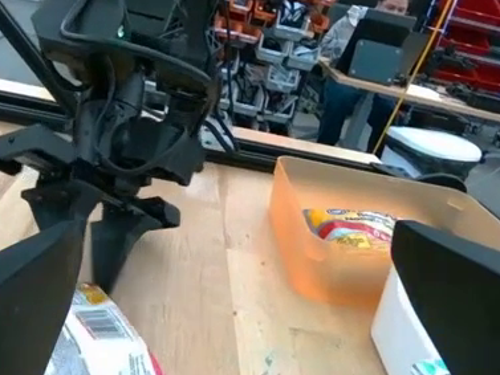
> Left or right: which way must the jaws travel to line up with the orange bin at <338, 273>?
right
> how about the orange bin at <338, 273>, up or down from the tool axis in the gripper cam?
down
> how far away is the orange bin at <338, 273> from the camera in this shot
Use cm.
37.9
